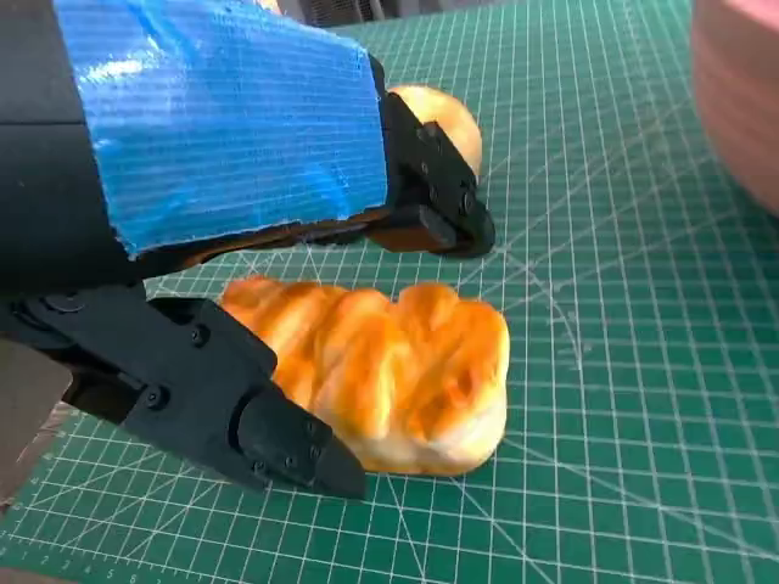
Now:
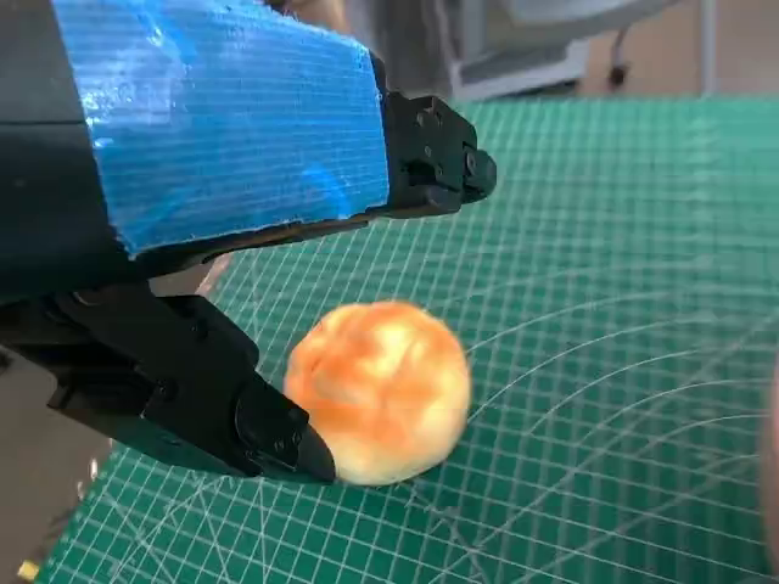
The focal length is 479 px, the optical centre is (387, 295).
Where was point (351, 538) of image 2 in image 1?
[395, 264]
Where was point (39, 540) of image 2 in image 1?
hidden
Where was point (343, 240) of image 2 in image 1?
hidden
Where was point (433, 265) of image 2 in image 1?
hidden
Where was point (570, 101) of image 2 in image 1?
[516, 2]
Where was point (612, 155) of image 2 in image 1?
[557, 26]
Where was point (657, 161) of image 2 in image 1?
[592, 24]
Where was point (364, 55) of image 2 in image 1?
on the gripper
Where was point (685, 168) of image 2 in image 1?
[614, 24]
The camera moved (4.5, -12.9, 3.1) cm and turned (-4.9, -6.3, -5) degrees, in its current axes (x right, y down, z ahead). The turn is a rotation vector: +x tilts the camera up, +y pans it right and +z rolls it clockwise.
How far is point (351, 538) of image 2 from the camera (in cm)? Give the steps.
Match in image 1: (395, 264)
Lens distortion: small
Without the rotation = (395, 264) rotated by (4.9, 6.3, 5) degrees = (453, 225)
Disparity in y = 225 - 538 = -313 px
Pixels from centre = 225 - 295 = -70 px
Depth = (focal length × move down - pixels from centre × move ahead) / disparity = (479 × (-12.9) - (-70) × 3.1) / (-313) = (-6179.1 - (-217)) / (-313) = -5962.1 / (-313) = 19.0 cm
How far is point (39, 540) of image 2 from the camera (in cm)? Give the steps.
Match in image 1: hidden, so can't triangulate
Estimated depth ≈ 21.9 cm
